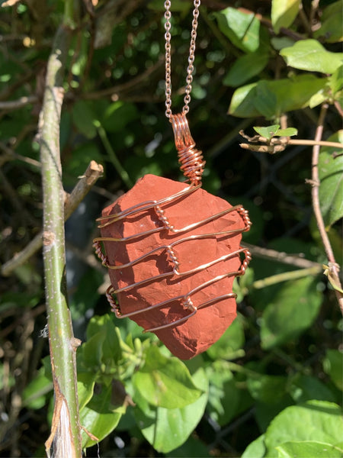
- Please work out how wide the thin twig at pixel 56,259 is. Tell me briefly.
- Around 0.6 centimeters across.
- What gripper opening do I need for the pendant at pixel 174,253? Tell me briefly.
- 3.8 centimeters
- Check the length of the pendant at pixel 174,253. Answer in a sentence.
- It comes to about 6.4 centimeters.
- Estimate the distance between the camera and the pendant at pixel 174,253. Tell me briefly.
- 19.6 centimeters from the camera.
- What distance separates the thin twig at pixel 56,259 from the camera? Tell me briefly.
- 22.5 centimeters or so.
